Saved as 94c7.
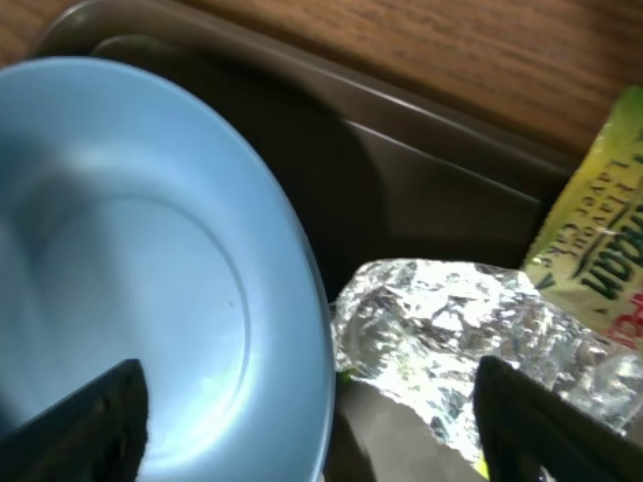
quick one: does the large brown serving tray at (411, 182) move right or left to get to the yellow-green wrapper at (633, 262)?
Right
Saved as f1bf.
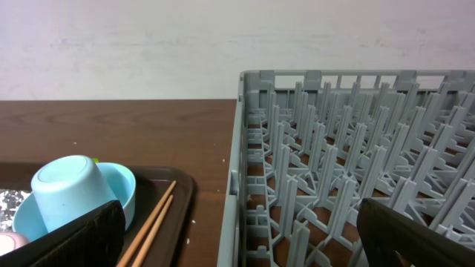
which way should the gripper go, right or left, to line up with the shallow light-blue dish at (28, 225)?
Left
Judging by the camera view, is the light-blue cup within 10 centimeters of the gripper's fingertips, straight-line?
No
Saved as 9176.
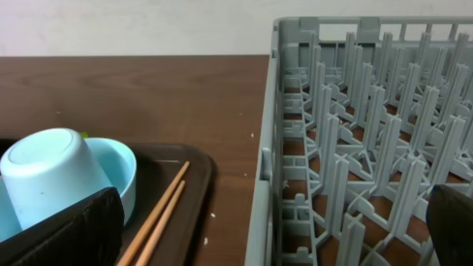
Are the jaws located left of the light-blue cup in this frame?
No
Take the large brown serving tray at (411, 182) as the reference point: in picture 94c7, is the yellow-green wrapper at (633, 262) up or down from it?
Down
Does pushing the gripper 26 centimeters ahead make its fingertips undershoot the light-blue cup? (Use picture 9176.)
No
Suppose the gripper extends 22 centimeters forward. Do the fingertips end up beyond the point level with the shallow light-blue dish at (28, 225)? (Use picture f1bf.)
Yes
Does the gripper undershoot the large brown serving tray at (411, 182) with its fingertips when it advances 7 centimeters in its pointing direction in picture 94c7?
Yes
